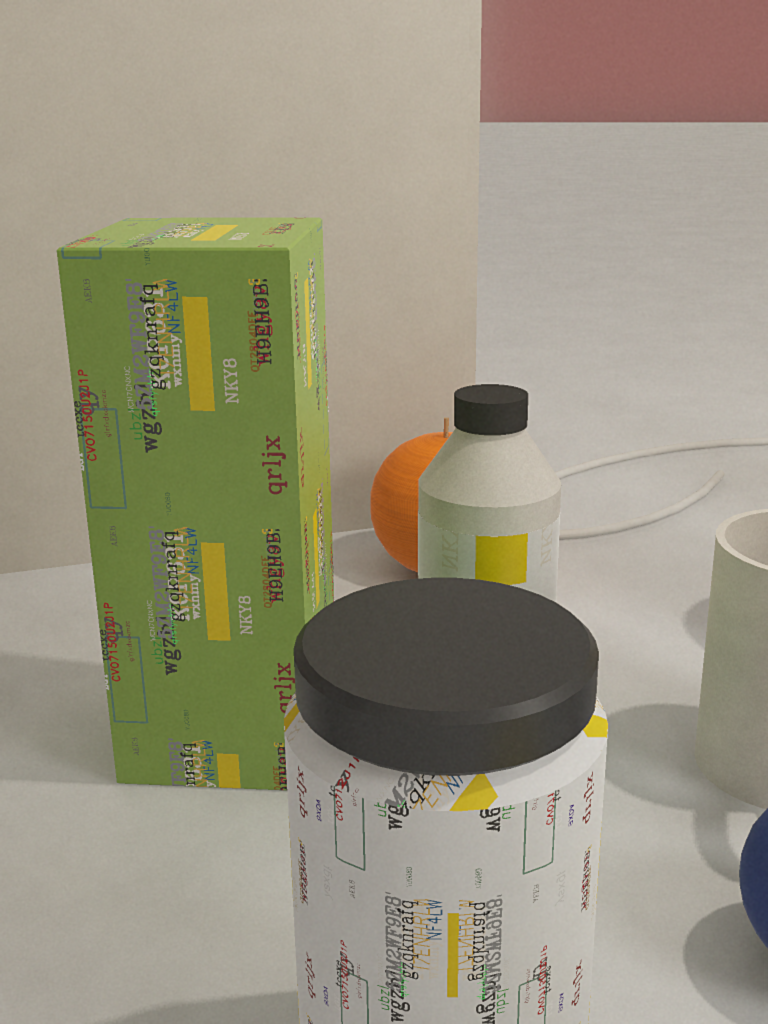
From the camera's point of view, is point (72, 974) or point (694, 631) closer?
point (72, 974)

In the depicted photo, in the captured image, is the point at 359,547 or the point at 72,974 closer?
the point at 72,974

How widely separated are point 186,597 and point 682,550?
325 mm

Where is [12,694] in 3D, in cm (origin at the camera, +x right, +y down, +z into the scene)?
(-15.8, 7.8, 49.7)

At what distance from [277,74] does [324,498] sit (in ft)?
0.798

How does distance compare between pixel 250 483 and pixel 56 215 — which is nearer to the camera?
pixel 250 483

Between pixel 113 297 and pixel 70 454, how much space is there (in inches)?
9.90

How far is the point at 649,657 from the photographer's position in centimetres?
52.1

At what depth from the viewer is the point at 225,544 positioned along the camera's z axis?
1.294 ft

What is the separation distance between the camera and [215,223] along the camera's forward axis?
412mm

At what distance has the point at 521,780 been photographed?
0.780 ft

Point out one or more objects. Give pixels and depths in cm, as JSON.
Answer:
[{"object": "box", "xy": [202, 482], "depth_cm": 38.7}]

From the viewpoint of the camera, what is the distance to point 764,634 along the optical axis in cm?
39.5

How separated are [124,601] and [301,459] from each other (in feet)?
0.267

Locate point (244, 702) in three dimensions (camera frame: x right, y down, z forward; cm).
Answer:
(-5.0, 6.8, 41.6)

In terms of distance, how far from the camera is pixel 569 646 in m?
0.255

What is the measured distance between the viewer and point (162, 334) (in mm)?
370

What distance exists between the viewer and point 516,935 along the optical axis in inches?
9.75
